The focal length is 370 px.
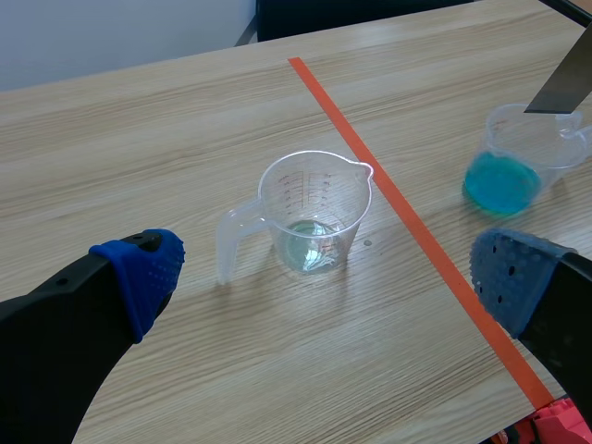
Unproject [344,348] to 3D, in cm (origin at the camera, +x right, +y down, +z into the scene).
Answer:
(4.0, 10.3, 31.4)

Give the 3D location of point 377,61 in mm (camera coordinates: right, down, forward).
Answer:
(123, -261, 561)

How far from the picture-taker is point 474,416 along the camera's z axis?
0.29 meters

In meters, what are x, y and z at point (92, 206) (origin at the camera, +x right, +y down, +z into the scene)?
(-0.223, -0.024, 0.389)

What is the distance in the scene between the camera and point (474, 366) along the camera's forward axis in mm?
307

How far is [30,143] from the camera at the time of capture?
438mm

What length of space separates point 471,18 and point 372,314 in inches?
24.11

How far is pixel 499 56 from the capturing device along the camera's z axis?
578 mm

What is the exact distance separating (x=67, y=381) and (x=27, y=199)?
409 millimetres

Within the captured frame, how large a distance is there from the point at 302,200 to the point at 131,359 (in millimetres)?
210

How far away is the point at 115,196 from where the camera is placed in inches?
15.64

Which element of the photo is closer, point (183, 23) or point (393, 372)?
point (393, 372)

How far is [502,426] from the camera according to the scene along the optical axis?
0.927 ft

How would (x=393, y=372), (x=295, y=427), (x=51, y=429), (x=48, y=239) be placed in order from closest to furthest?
(x=51, y=429) < (x=295, y=427) < (x=393, y=372) < (x=48, y=239)

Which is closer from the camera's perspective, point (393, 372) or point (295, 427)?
point (295, 427)

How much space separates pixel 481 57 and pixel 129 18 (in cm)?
84.9

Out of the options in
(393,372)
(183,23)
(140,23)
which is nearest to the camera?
(393,372)

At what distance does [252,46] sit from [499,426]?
580 mm

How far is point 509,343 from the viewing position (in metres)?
0.32

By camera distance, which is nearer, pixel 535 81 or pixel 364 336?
pixel 364 336

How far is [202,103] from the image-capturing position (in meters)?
0.49

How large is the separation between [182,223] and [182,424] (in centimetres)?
19.0

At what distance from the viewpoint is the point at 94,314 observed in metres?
0.08
